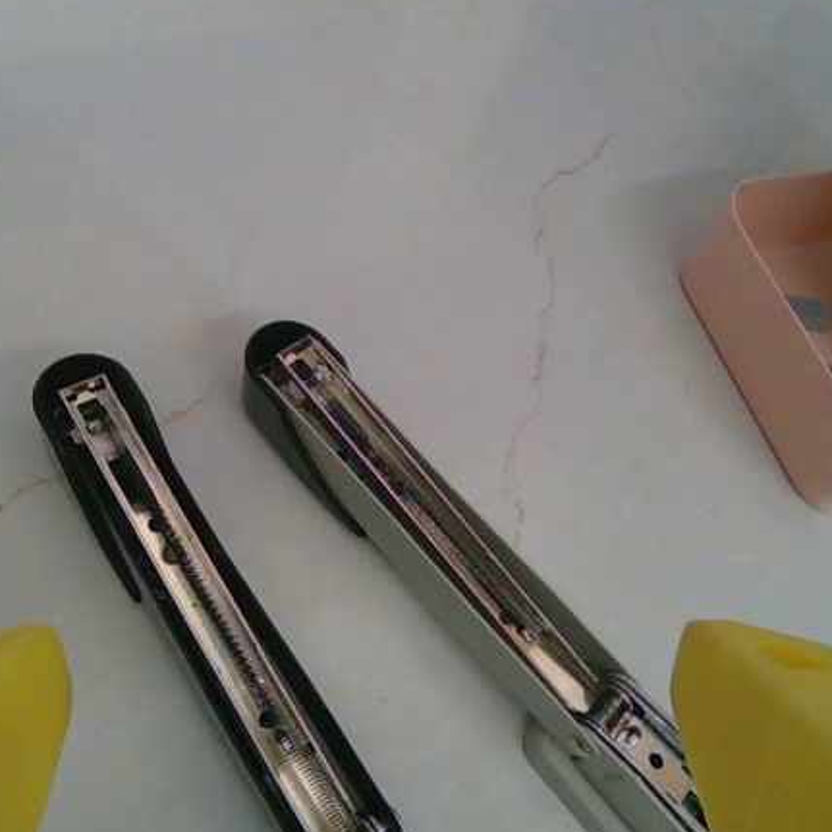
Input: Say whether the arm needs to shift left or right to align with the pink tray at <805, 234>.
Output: right
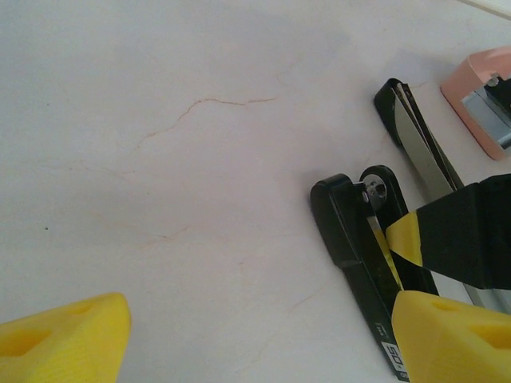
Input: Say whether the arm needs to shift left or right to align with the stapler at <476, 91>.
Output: right
